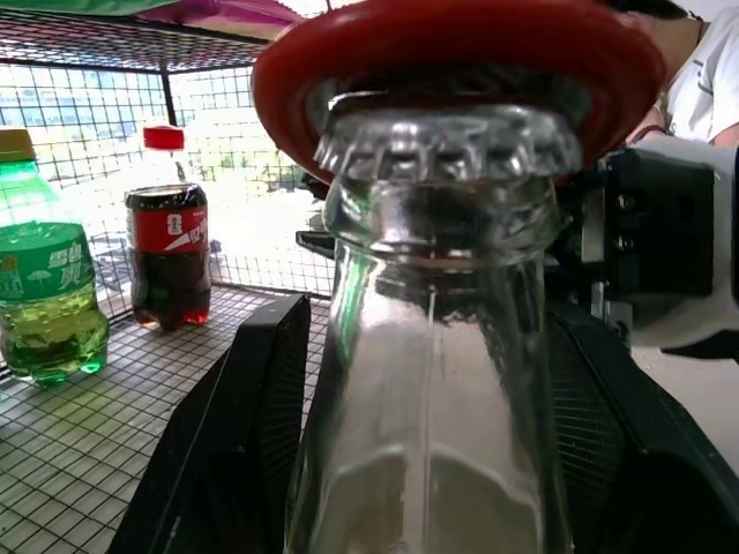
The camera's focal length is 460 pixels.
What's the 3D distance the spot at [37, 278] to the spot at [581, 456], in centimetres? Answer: 30.9
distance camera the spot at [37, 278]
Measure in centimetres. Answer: 27.0
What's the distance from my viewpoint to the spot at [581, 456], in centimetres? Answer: 6.5
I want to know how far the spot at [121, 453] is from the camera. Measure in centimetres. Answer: 24.8
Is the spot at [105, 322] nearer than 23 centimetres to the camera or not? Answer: no
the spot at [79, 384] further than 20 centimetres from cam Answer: yes
